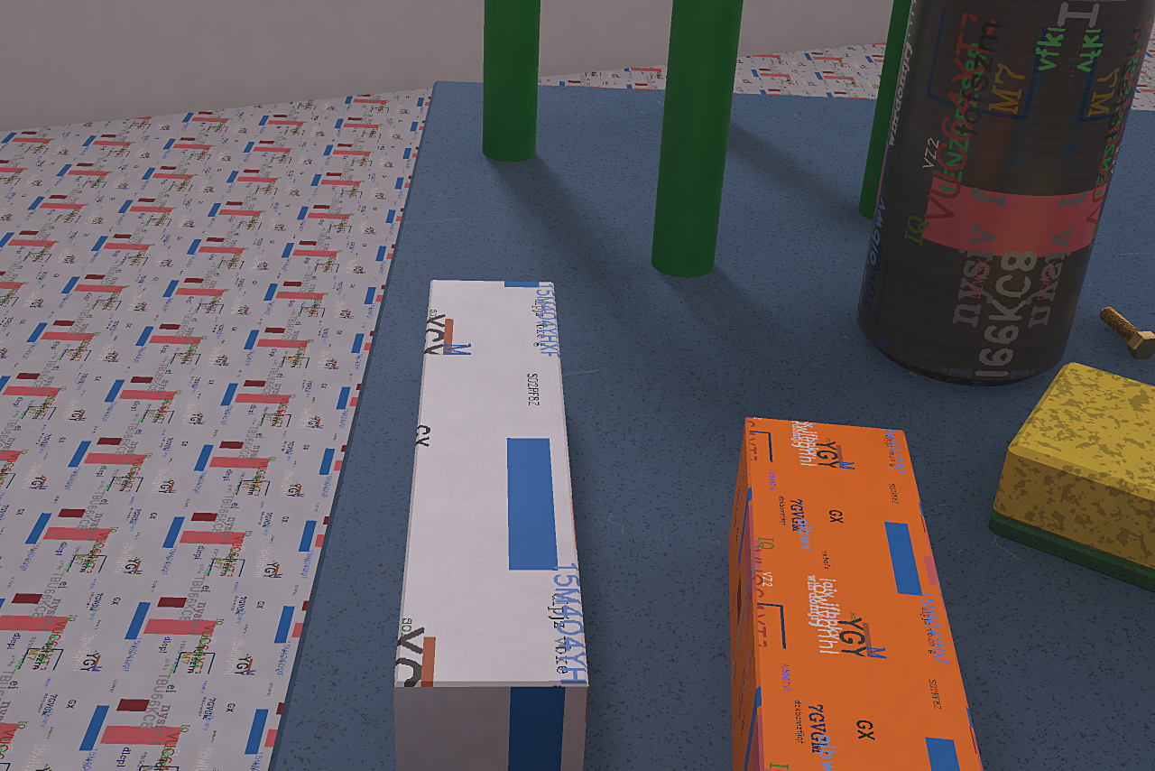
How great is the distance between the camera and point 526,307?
0.412m

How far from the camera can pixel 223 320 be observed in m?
2.284

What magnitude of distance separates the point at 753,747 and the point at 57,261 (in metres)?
2.429

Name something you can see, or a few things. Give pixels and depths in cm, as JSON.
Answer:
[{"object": "bolt", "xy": [1130, 334], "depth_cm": 48.3}]

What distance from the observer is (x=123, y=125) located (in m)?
3.070

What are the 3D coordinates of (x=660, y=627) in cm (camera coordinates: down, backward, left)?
(6.2, -34.1, -2.2)

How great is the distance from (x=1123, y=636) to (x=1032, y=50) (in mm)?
171

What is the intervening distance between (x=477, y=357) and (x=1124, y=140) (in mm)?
450

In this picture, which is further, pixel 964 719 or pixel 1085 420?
pixel 1085 420

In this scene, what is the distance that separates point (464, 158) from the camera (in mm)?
618

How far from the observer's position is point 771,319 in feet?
1.616

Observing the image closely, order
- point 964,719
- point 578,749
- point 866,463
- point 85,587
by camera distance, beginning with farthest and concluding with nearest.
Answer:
point 85,587
point 866,463
point 578,749
point 964,719

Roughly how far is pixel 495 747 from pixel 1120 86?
0.278 meters

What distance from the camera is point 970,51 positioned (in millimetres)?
400

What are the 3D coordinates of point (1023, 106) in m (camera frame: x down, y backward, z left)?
(-0.085, -0.400, -0.135)

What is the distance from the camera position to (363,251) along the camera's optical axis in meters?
2.551

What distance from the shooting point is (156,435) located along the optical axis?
1.969m

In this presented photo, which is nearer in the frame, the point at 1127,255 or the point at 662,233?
the point at 662,233
